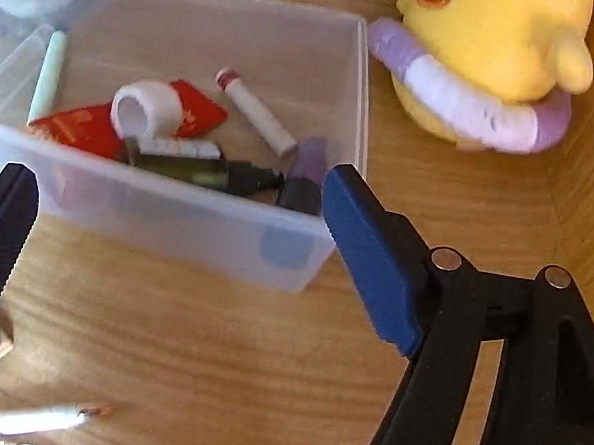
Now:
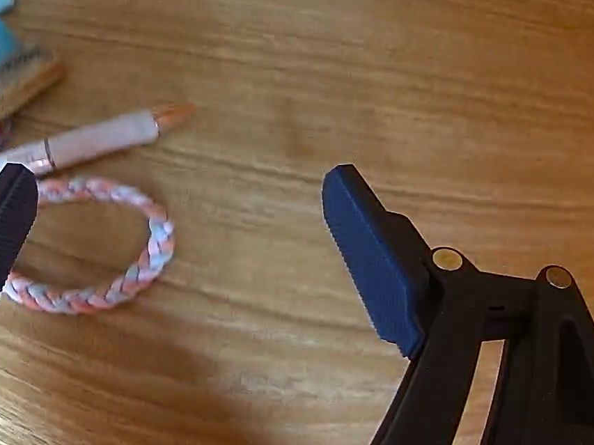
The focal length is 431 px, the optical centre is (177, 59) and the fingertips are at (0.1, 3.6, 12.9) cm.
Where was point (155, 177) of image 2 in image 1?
out of view
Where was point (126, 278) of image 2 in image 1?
out of view
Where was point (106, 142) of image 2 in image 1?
[41, 423]
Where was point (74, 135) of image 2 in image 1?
[17, 413]
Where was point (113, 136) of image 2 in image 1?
[47, 419]
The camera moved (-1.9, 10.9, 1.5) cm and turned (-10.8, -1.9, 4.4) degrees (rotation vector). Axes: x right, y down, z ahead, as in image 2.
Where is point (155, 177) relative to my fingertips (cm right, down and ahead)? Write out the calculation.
Same point in image 1: out of view, so can't triangulate
Depth ≈ 14.5 cm
Right of the camera = (x − centre x) × depth / focal length = (155 − 177) × 14.5 / 431 = -0.7 cm
Down from the camera = (y − centre y) × depth / focal length = (177 − 59) × 14.5 / 431 = 4.0 cm
From the fingertips = (right, down, depth) − fingertips = (-0.7, 4.0, 14.5) − (0.1, 3.6, 12.9) = (-0.8, 0.4, 1.6) cm
Would the fingertips close on that exact spot? maybe
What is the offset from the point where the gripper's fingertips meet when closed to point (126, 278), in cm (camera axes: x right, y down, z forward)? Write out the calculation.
Same point in image 1: out of view, so can't triangulate
Depth ≈ 12.0 cm
Right of the camera ≈ -1.6 cm
Down from the camera ≈ 6.7 cm
From the fingertips = (right, down, depth) − fingertips = (-1.6, 6.7, 12.0) − (0.1, 3.6, 12.9) = (-1.7, 3.1, -0.9) cm
Would the fingertips close on that exact spot? no
